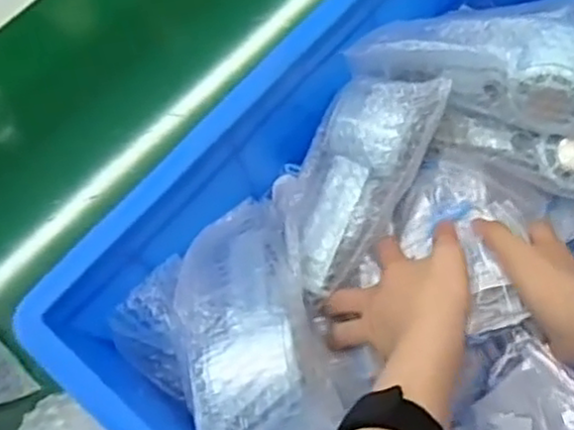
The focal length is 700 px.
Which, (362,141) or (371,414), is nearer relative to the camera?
(371,414)

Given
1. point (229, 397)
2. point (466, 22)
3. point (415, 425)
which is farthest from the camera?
point (466, 22)

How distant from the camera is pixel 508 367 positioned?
1.448 ft

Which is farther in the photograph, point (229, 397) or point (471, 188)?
point (471, 188)

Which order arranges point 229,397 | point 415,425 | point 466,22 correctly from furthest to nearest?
point 466,22
point 229,397
point 415,425

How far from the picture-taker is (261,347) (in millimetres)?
430

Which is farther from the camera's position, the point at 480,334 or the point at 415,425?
the point at 480,334

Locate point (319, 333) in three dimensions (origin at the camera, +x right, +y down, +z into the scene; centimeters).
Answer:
(2.6, 8.9, 53.4)

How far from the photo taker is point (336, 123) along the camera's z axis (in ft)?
1.651

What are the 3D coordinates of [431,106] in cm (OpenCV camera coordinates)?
(10.2, -7.6, 47.8)

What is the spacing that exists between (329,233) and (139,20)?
739 millimetres

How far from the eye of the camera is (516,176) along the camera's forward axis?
51.4 centimetres

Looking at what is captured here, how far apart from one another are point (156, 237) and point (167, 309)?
0.051m

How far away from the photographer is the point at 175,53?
46.26 inches

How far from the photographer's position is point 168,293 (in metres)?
0.465

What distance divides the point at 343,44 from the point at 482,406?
10.29 inches

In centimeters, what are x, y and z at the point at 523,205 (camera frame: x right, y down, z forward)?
(18.2, -0.7, 51.8)

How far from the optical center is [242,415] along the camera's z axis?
1.323 ft

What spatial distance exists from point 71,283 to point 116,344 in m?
0.092

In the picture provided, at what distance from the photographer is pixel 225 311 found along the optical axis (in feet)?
1.489

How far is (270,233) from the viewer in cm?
54.0

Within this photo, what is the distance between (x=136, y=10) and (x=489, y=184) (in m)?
0.779

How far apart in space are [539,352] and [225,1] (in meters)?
0.923
